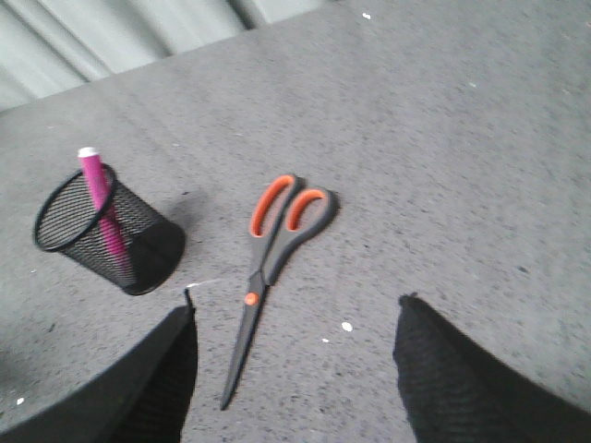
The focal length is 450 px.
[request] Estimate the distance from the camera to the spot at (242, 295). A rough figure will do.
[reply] 0.36 meters
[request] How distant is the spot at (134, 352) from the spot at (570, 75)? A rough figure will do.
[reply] 0.37 meters
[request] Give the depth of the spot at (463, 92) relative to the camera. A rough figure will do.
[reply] 0.38 meters
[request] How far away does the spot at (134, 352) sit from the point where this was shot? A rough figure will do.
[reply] 0.09 meters
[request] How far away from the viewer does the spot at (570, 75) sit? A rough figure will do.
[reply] 0.34 meters
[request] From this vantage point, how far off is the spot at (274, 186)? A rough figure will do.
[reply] 0.40 meters
